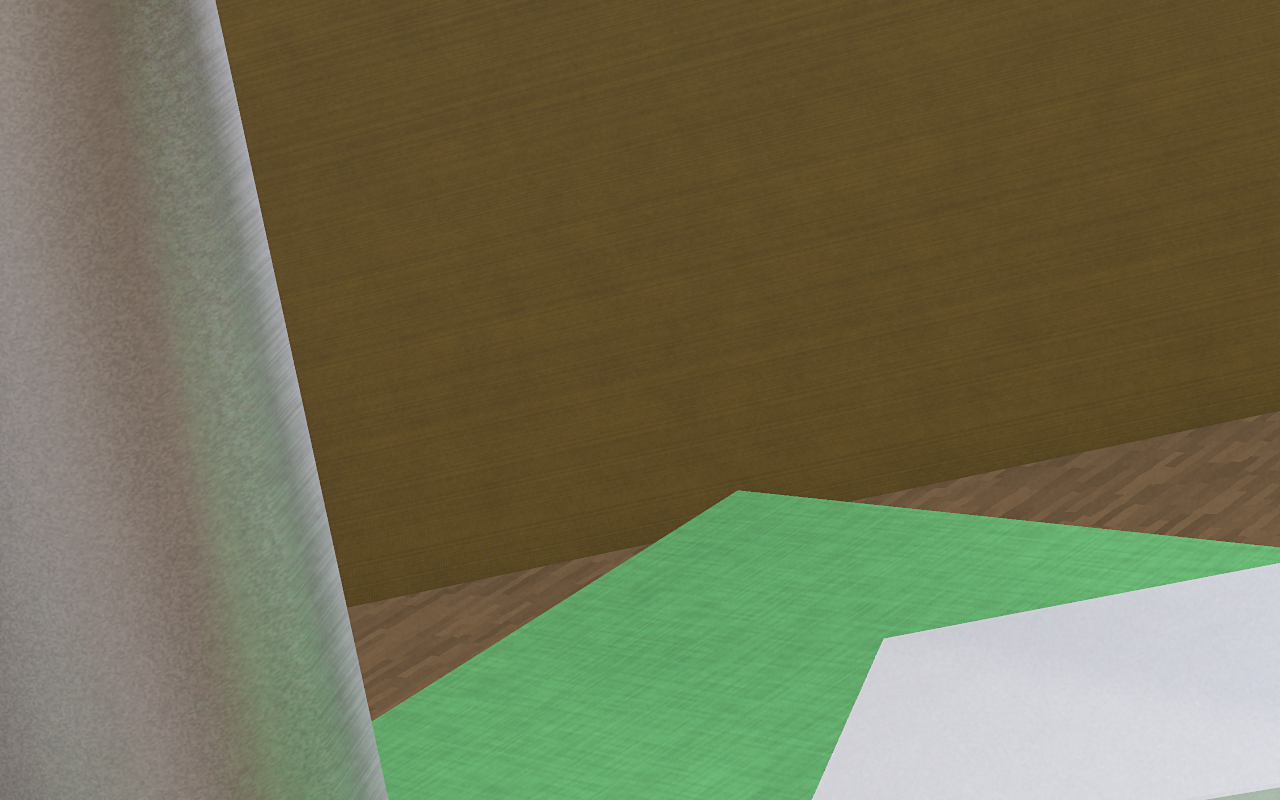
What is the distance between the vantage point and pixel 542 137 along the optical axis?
3.833 m

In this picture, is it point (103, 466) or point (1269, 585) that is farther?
point (1269, 585)

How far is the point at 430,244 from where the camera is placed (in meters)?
3.920

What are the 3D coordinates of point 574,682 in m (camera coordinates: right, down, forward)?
(-0.025, 0.109, 1.326)

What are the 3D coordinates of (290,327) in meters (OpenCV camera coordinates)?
(-0.406, -0.084, 4.008)

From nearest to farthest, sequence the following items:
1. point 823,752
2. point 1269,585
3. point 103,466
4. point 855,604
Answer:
point 103,466, point 1269,585, point 823,752, point 855,604

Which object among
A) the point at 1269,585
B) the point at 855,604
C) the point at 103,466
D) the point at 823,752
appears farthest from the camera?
the point at 855,604

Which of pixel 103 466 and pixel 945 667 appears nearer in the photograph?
pixel 103 466

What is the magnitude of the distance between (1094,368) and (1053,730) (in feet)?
9.446

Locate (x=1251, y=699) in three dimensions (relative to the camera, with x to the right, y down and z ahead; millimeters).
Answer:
(160, 78, 901)

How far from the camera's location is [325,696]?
0.504m

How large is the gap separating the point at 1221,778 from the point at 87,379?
46.6cm

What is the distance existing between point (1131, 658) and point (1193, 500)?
2.672 meters

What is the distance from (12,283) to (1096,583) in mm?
833

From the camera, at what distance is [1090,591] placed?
49.01 inches

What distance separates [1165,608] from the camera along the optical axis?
97.2 cm

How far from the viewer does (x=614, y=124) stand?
3805 millimetres

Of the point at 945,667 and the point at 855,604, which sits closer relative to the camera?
the point at 945,667

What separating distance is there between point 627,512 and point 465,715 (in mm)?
2658

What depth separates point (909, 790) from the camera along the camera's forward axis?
0.917 m

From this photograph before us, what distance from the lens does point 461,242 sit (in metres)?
3.909

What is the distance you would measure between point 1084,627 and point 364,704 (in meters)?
0.490

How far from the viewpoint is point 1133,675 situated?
93.8cm
